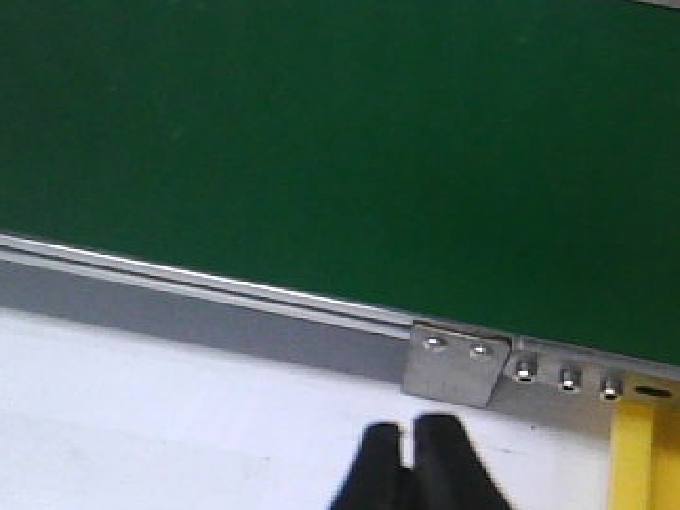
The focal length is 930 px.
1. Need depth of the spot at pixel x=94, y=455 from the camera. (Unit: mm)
358 millimetres.
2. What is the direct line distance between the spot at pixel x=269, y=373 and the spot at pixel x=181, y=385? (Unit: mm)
34 millimetres.
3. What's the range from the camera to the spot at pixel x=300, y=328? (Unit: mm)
379 millimetres.
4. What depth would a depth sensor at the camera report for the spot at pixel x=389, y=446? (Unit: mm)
105 millimetres.
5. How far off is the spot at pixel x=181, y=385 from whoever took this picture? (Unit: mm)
369 millimetres.
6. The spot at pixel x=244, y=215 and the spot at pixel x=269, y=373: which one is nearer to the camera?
The spot at pixel x=244, y=215.
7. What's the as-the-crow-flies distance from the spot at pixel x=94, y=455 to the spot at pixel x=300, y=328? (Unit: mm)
90 millimetres.
